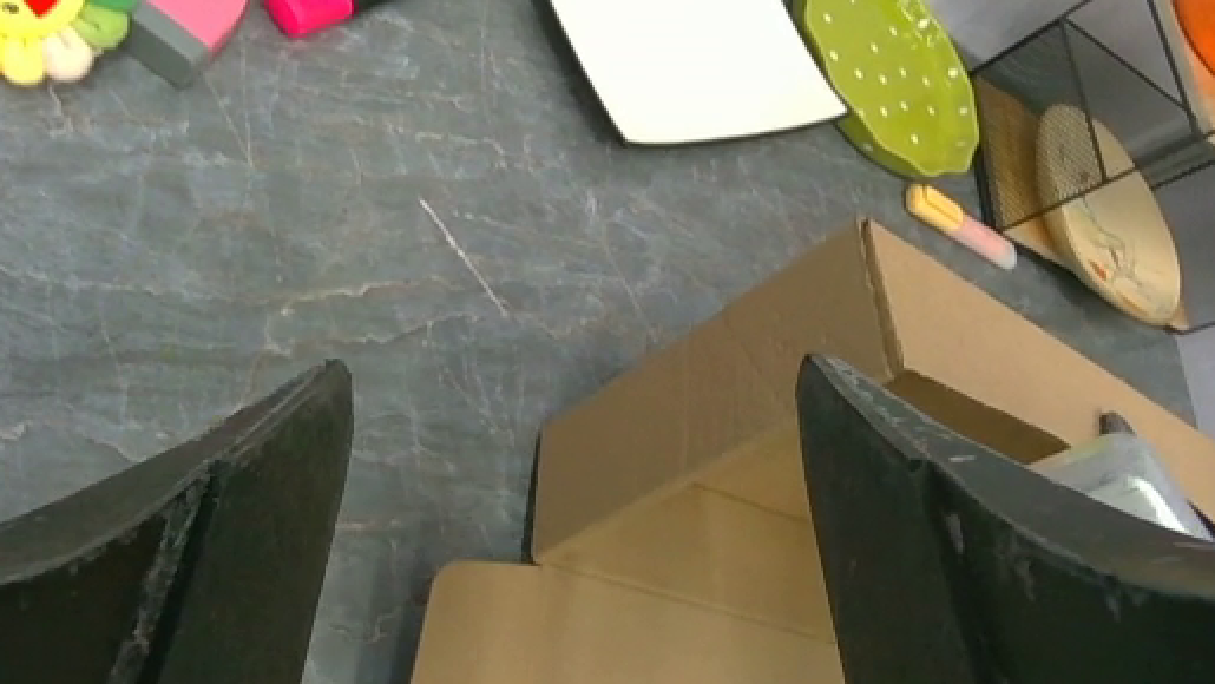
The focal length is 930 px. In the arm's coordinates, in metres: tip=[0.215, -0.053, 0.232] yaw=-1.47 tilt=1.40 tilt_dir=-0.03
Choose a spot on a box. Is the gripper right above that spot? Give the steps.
Box: at (642, 678)
Spot straight below the gripper: (203, 574)
Error right in the image ~ 0.168 m
Error up in the image ~ -0.028 m
Image right, in the arm's axes = (cos(yaw), sin(yaw)) = (cos(-1.47), sin(-1.47)) = (0.101, -0.995)
Image up, in the arm's axes = (-sin(yaw), cos(yaw)) = (0.995, 0.101)
Move = error right * image right + error up * image up = 0.168 * (0.101, -0.995) + (-0.028) * (0.995, 0.101) = (-0.011, -0.170) m
New position = tip + move = (0.215, -0.053) + (-0.011, -0.170) = (0.204, -0.223) m
Distance to move = sqrt((-0.011)**2 + (-0.170)**2) = 0.170 m
Lined up (within 0.02 m)? 0.170 >= 0.02, so no
